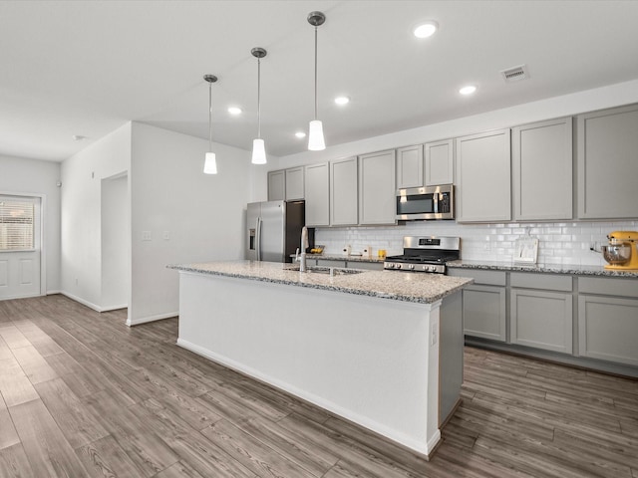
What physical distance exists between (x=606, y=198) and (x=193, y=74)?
3.91m

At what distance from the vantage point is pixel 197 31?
7.82ft

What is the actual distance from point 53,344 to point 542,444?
14.8ft

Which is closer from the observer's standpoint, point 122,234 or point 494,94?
point 494,94

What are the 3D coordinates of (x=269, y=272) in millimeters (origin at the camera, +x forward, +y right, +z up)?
(2686, -396, -268)

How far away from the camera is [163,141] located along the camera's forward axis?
4.61 meters

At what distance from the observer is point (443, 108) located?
3742mm

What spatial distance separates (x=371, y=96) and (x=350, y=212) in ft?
5.83

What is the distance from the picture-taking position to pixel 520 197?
137 inches

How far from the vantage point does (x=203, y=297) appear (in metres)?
3.28

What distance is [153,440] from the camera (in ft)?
6.37

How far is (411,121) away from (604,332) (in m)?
2.92

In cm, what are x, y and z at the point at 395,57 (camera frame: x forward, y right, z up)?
(269, 61, 146)

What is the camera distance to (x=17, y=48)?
8.54 feet

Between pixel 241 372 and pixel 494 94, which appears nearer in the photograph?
pixel 241 372

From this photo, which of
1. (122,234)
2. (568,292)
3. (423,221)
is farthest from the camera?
(122,234)

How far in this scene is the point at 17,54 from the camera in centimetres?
269

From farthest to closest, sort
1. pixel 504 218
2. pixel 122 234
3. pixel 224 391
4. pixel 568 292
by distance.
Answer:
1. pixel 122 234
2. pixel 504 218
3. pixel 568 292
4. pixel 224 391

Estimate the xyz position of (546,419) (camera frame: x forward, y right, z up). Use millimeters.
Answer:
(2162, 1470, -1168)

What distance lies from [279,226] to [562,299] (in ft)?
11.6

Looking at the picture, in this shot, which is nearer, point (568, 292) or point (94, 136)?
point (568, 292)

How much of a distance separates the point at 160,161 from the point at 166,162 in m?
0.08

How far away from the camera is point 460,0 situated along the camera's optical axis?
2053mm
